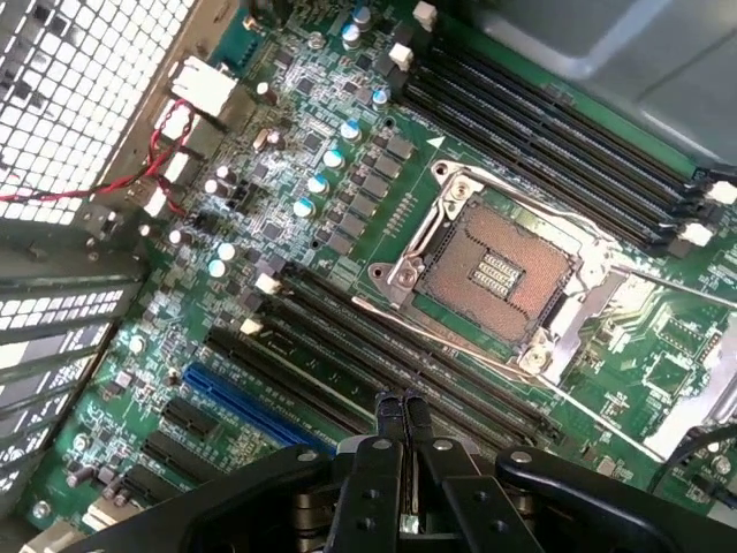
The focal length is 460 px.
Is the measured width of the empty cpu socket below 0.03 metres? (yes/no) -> no
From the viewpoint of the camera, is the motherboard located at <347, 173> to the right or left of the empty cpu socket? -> left
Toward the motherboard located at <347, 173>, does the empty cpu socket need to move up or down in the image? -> up
